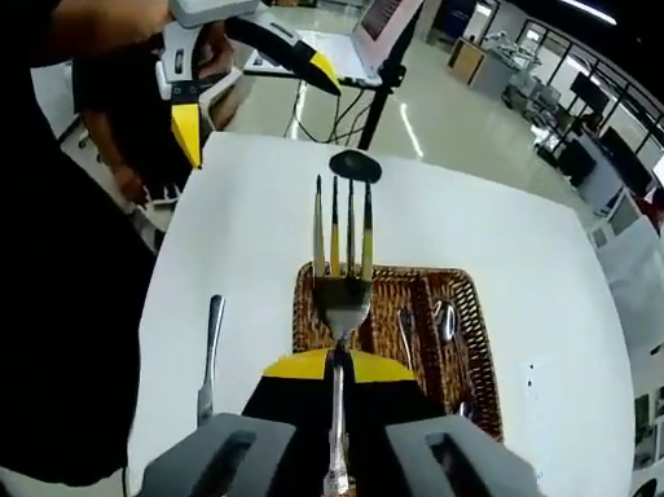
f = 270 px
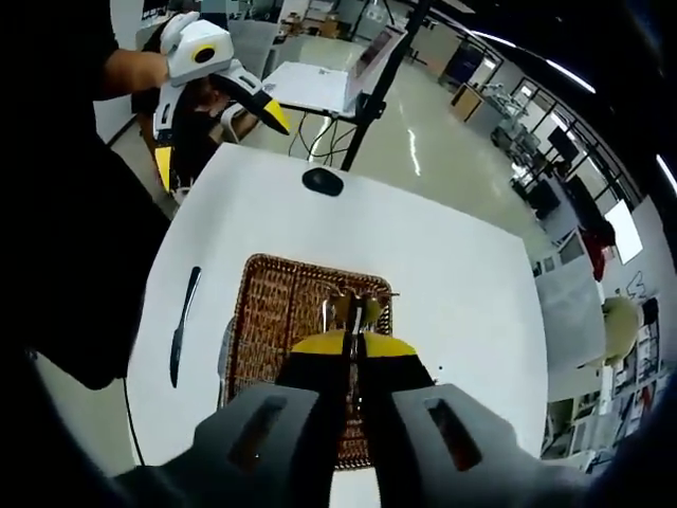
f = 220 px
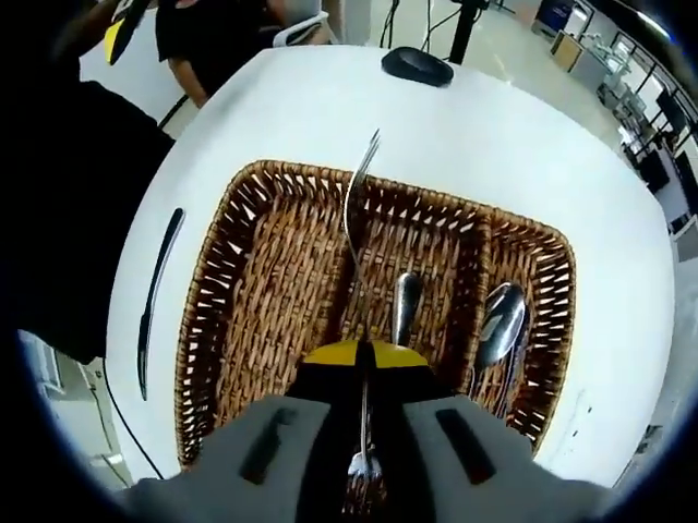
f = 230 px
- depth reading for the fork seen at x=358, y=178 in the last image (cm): 13.5
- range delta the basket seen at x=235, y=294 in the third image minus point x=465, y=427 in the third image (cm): 11.2
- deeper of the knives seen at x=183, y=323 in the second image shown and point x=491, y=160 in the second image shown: point x=491, y=160 in the second image shown
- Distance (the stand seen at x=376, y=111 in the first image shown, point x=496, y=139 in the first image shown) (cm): 312.5
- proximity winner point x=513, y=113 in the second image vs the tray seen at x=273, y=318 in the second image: tray seen at x=273, y=318 in the second image
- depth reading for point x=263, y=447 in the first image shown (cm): 5.1
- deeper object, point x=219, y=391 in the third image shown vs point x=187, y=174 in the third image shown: point x=187, y=174 in the third image shown
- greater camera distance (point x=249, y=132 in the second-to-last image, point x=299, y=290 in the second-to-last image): point x=249, y=132 in the second-to-last image
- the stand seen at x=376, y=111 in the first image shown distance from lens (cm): 68.2
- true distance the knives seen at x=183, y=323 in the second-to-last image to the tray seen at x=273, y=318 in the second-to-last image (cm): 16.7
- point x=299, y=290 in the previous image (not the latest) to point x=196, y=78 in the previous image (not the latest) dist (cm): 36.9
